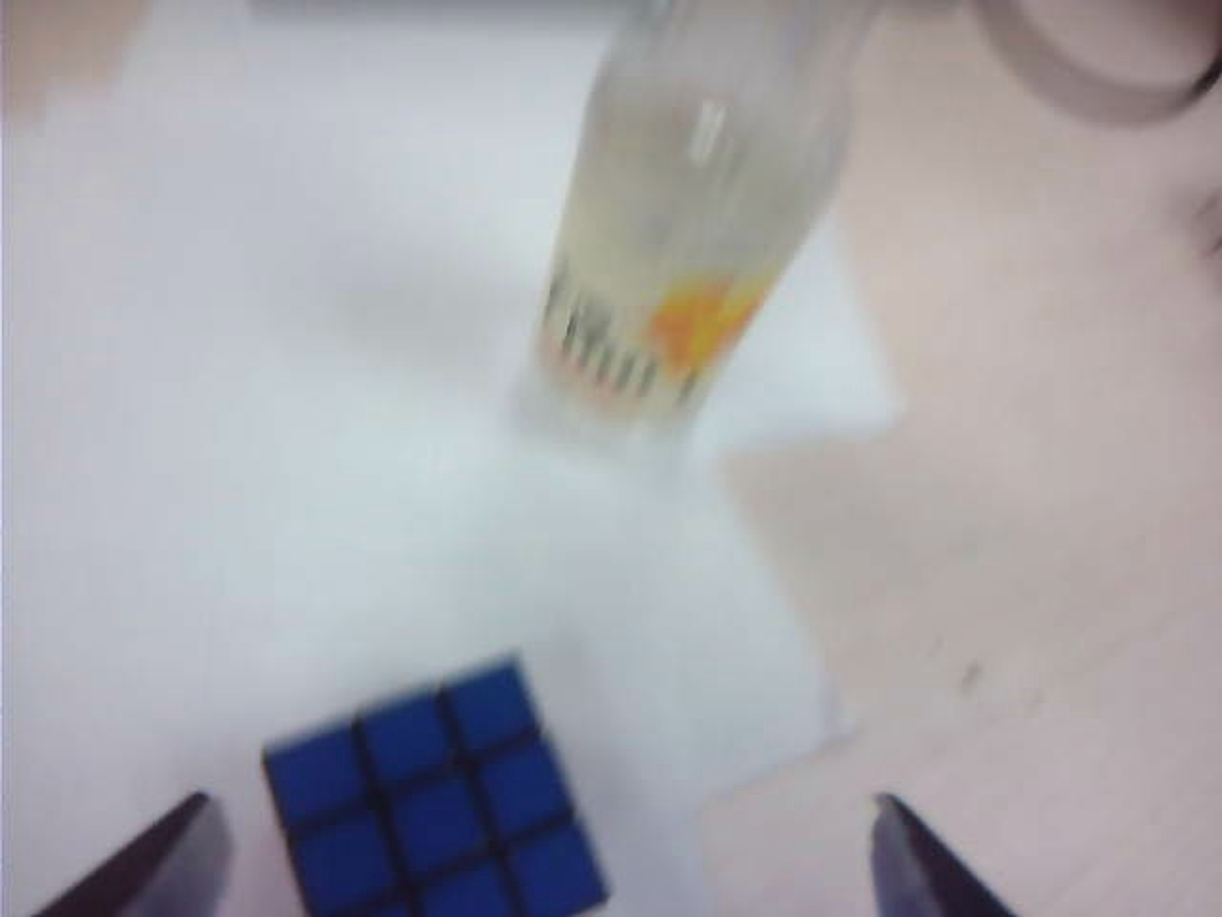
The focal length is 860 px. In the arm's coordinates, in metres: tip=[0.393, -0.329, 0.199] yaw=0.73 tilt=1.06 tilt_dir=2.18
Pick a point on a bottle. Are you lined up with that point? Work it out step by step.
Bottle: at (715, 132)
Going straight down, the gripper lands at: (473, 891)
Offset right in the picture ≈ 0.028 m
Offset up in the picture ≈ 0.136 m
Picture right, in the arm's axes = (cos(yaw), sin(yaw)) = (cos(0.73), sin(0.73)) = (0.745, 0.667)
Picture up, in the arm's axes = (-sin(yaw), cos(yaw)) = (-0.667, 0.745)
Move = offset right × picture right + offset up × picture up = 0.028 × (0.745, 0.667) + 0.136 × (-0.667, 0.745) = (-0.070, 0.120) m
Target = tip + move = (0.393, -0.329) + (-0.070, 0.120) = (0.323, -0.209) m
Distance to move = √((-0.070)² + 0.120²) = 0.139 m
Lined up (within 0.02 m)? 0.139 ≥ 0.02, so no
